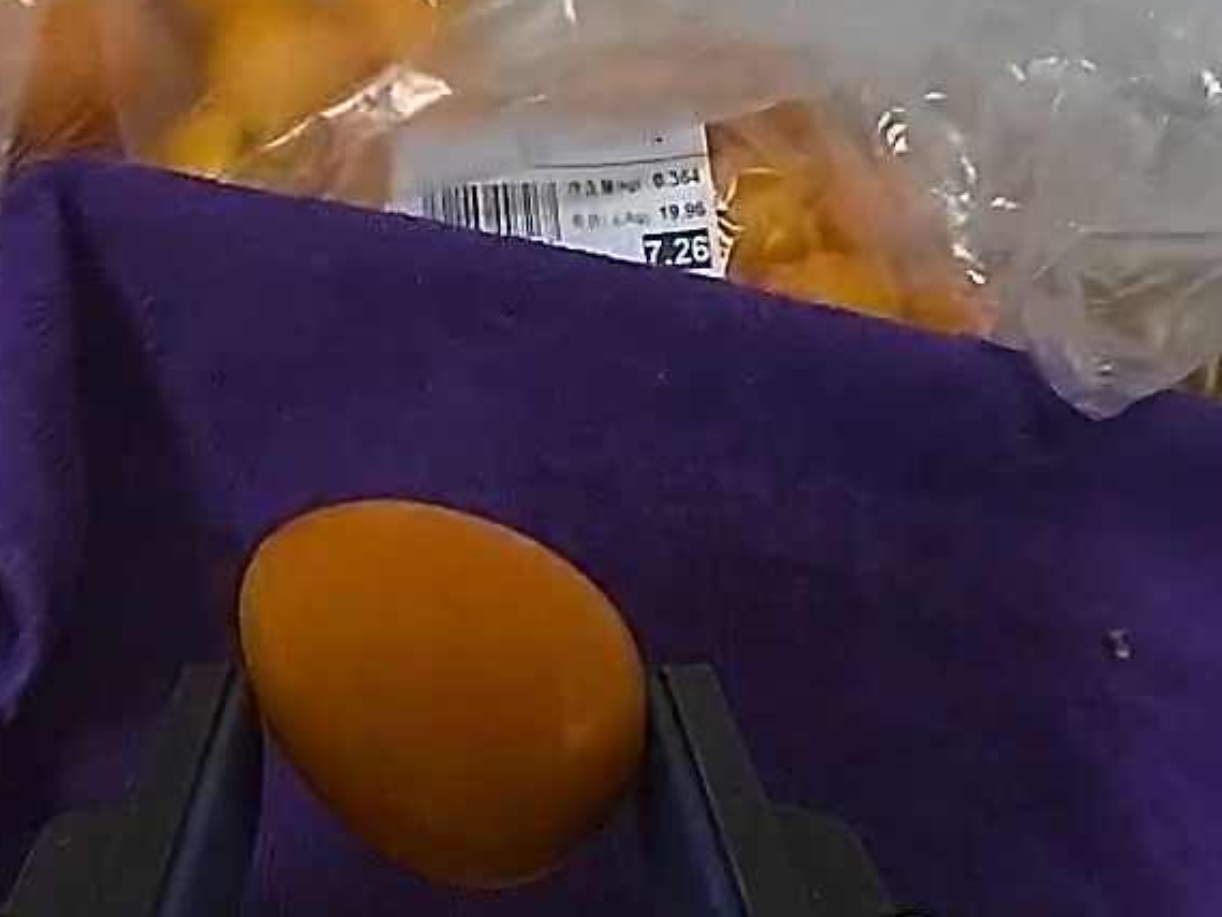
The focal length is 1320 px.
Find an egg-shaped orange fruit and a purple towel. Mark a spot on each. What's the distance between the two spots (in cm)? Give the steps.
Egg-shaped orange fruit: pixel (447, 681), depth ≈ 10.6 cm
Purple towel: pixel (1092, 673), depth ≈ 22.4 cm
Gap in the image plane ≈ 12.6 cm
Depth gap = 22.4 - 10.6 = 11.8 cm
Straight-line distance = sqrt(gap in the image plane^2 + depth gap^2) = sqrt(12.6^2 + 11.8^2) = 17.3 cm
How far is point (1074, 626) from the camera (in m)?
0.23
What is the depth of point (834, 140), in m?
0.24
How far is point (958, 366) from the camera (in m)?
0.22
